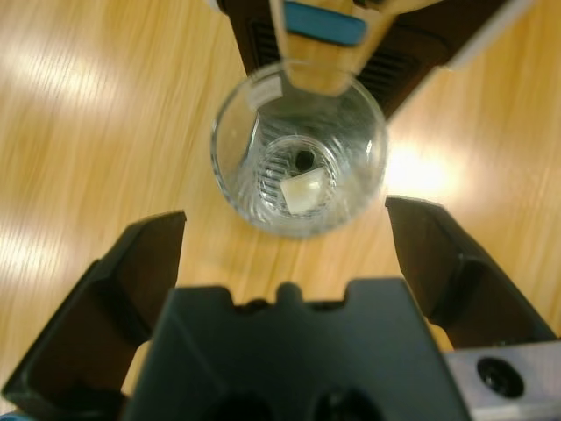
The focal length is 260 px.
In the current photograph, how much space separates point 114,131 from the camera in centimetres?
21.6

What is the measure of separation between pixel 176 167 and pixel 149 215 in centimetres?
4.5

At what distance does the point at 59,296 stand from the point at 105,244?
0.061 m

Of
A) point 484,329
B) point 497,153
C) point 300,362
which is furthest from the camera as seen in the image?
point 497,153

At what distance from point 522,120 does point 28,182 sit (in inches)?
16.37

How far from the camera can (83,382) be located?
0.062 metres

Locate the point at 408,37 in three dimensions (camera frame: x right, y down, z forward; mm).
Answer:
(40, -63, 85)

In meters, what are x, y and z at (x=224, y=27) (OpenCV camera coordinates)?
(-0.051, -0.165, 0.213)

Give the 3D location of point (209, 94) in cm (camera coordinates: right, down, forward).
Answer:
(-6.4, -11.0, 21.4)

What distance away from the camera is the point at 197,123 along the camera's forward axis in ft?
0.703

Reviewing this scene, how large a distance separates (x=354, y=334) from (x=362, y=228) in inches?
6.76

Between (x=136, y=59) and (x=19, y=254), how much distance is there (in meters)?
0.194

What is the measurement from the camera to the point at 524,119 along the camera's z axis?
20.7 centimetres

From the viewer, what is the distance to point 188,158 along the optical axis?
0.214 meters

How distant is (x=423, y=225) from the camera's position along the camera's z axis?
9.3cm

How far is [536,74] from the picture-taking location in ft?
0.679

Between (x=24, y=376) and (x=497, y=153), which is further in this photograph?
(x=497, y=153)

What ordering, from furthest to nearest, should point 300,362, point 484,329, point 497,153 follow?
point 497,153
point 484,329
point 300,362

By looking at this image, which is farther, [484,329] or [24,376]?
[484,329]

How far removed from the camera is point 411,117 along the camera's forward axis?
0.210m

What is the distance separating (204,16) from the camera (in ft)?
0.701
